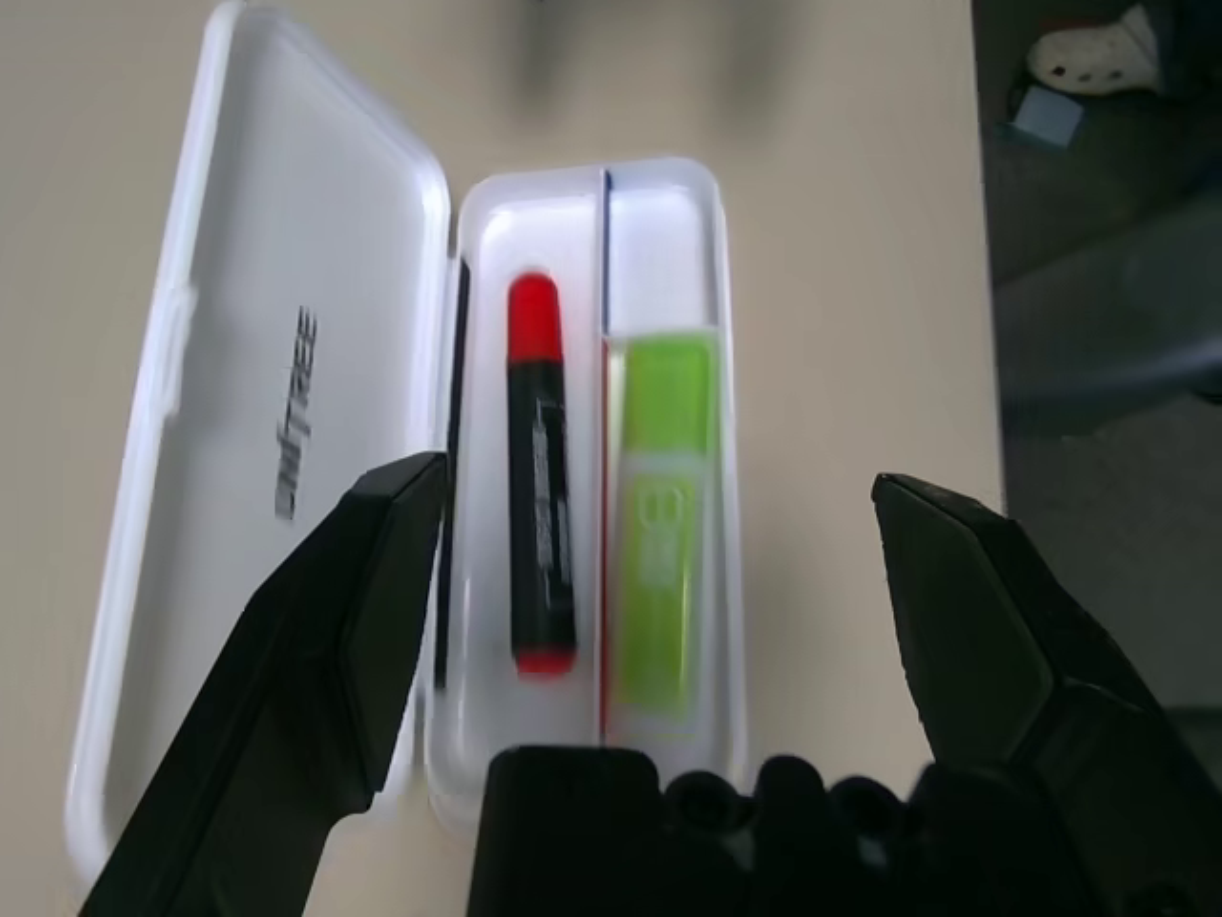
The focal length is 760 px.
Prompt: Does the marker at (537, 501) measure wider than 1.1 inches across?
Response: no

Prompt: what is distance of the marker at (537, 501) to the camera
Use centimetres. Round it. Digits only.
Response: 22

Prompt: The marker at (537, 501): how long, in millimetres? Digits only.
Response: 123

